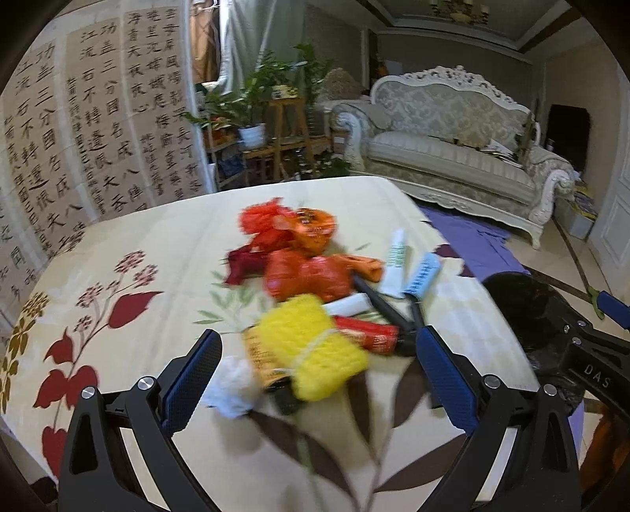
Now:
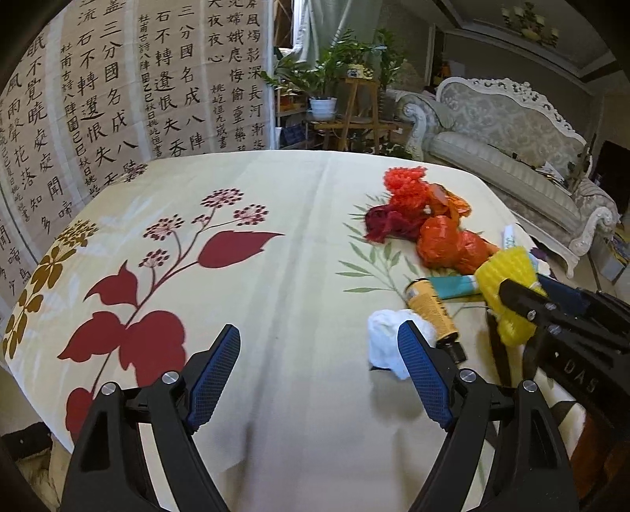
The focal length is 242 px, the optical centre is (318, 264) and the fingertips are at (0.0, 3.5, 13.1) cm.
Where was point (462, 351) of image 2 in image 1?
[292, 394]
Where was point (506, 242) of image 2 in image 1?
[391, 250]
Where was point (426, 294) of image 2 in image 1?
[250, 342]
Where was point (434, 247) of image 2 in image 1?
[270, 285]
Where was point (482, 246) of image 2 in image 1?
[342, 268]
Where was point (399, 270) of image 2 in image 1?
[248, 311]
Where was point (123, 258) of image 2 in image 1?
[64, 325]
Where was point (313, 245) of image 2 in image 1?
[181, 298]
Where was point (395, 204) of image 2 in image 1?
[254, 243]
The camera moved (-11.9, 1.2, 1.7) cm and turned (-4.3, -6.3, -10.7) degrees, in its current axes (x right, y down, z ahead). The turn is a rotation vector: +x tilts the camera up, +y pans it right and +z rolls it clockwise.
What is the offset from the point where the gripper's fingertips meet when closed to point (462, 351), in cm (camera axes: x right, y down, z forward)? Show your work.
In image 1: (292, 394)
Lens distortion: too large to triangulate
Estimated depth: about 13.5 cm
Right of the camera: about 9.7 cm
Down from the camera: about 5.8 cm
From the fingertips = (right, down, depth) - fingertips = (9.7, 5.8, 13.5) - (0.0, 3.5, 13.1) = (9.7, 2.3, 0.4) cm
Would closing now pinch that exact spot? no
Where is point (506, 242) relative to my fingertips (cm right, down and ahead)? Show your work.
In image 1: (391, 250)
Lens distortion: too large to triangulate
Estimated depth: about 22.8 cm
Right of the camera: about 22.9 cm
Down from the camera: about -2.8 cm
From the fingertips = (right, down, depth) - fingertips = (22.9, -2.8, 22.8) - (0.0, 3.5, 13.1) = (22.9, -6.3, 9.7) cm
Would closing now pinch that exact spot? no
